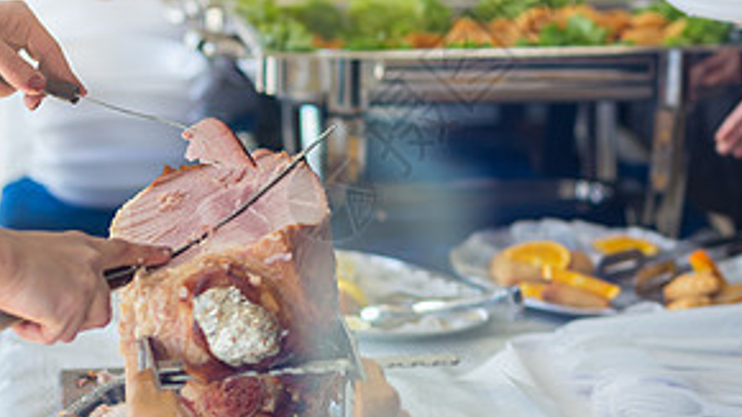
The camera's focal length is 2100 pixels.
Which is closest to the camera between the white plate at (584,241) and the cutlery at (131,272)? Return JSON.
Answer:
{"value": "cutlery"}
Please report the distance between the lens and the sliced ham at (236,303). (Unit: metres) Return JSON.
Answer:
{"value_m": 1.584}
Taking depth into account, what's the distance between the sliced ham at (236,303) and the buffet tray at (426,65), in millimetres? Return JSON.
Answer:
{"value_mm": 687}
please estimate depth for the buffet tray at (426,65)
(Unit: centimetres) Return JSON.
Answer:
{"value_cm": 223.0}
